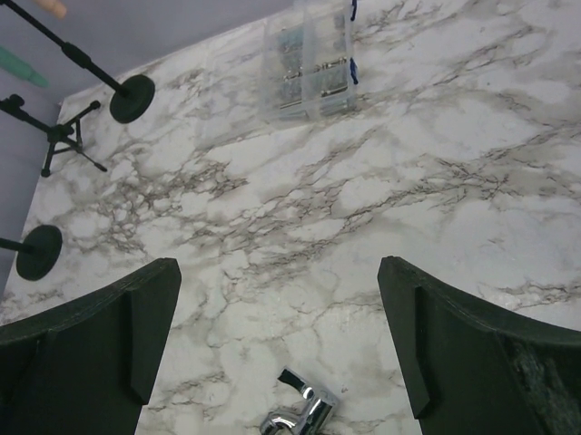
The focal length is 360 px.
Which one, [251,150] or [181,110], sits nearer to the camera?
[251,150]

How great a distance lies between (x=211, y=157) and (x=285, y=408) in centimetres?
37.9

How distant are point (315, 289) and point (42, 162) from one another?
0.779 metres

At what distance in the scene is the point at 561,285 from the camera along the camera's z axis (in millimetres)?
327

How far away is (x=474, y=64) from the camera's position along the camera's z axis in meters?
0.437

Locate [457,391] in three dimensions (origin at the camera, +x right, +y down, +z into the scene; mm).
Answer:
(38, 40, 81)

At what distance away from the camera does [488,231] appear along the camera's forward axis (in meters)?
0.368

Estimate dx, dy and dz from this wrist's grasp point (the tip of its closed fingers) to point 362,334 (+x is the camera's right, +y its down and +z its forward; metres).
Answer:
(0.082, 0.106, 0.237)

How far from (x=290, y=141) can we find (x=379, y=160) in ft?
0.447

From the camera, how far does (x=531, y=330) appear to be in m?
0.070

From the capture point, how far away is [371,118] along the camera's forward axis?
0.473 metres

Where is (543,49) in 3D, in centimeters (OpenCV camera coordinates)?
(29.0, -19.7, 40.8)

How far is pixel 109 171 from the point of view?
0.677 metres

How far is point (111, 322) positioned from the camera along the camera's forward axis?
9.4 centimetres

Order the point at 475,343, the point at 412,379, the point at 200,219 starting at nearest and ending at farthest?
the point at 475,343
the point at 412,379
the point at 200,219

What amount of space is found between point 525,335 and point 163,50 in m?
0.818

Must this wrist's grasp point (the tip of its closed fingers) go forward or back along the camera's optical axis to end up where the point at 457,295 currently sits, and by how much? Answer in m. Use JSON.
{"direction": "back", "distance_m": 0.052}

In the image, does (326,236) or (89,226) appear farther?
(89,226)

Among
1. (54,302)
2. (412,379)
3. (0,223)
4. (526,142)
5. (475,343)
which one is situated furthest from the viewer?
(0,223)

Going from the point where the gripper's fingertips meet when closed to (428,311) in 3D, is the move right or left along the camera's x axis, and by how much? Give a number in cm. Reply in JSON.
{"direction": "right", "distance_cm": 4.3}

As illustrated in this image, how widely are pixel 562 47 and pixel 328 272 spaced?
0.370 m

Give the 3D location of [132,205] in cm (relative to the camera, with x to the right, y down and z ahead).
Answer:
(-27.7, -2.5, 61.5)

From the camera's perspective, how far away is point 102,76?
656mm

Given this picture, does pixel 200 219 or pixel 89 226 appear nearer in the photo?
pixel 200 219

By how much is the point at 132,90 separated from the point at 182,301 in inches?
18.15

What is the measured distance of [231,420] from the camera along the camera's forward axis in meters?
0.415

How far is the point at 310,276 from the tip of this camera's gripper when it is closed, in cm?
29.1
